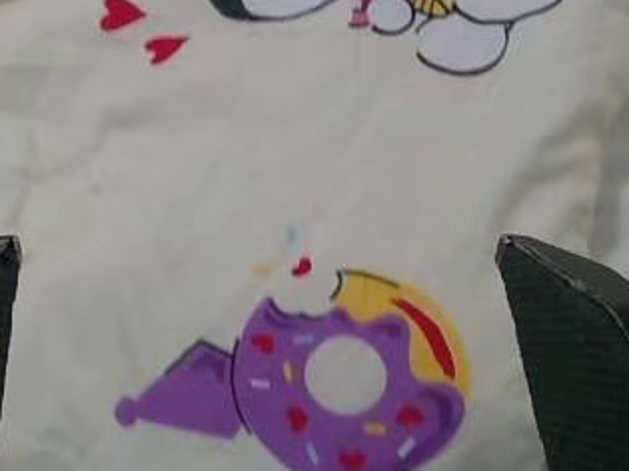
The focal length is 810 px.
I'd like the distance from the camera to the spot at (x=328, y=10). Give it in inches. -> 14.9 inches.
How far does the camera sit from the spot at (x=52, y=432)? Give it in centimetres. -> 34.4 centimetres.
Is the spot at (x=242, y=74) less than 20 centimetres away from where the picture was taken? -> No.
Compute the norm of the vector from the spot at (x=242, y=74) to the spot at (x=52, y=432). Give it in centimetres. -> 18.3 centimetres.
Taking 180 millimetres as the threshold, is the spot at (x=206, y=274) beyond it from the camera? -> Yes.
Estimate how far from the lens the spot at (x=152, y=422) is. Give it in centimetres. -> 33.9 centimetres.
